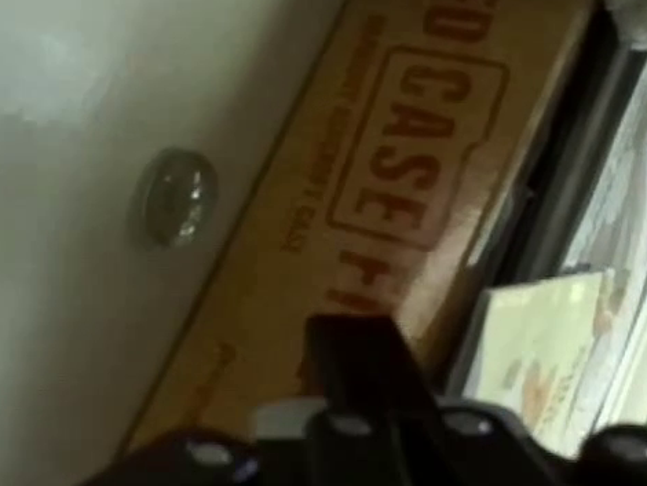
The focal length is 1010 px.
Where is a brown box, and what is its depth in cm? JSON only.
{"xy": [410, 135], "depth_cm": 22.8}
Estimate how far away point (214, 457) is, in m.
0.119
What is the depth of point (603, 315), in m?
0.335
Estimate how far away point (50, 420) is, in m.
0.196
